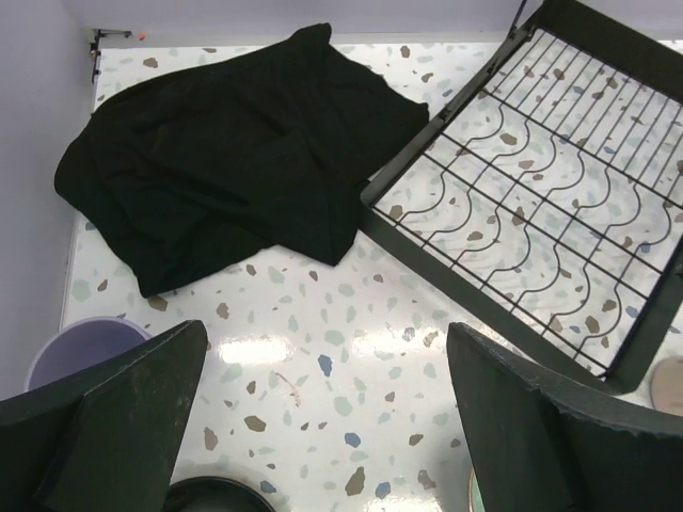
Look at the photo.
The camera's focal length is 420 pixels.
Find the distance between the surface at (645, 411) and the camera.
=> About 7.3 centimeters
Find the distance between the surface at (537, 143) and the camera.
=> About 50.3 centimeters
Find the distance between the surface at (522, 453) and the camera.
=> About 8.6 centimeters
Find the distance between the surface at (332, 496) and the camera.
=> About 37.4 centimeters
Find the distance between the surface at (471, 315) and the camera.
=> About 43.3 centimeters
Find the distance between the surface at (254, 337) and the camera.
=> About 41.4 centimeters
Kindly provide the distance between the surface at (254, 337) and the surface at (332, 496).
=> About 16.3 centimeters
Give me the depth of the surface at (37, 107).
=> About 42.0 centimeters
